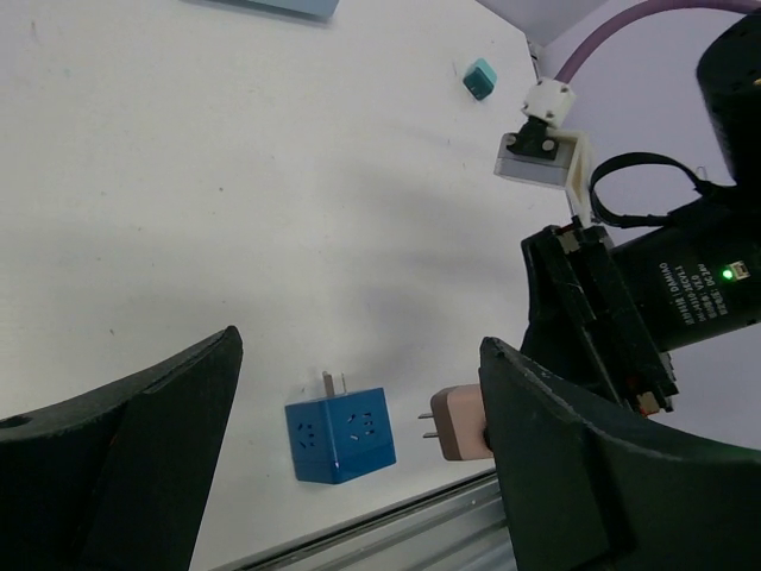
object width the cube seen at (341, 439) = 7.7cm
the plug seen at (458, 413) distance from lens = 27.0cm
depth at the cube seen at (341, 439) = 32.9cm
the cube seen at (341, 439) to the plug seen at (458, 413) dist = 10.0cm
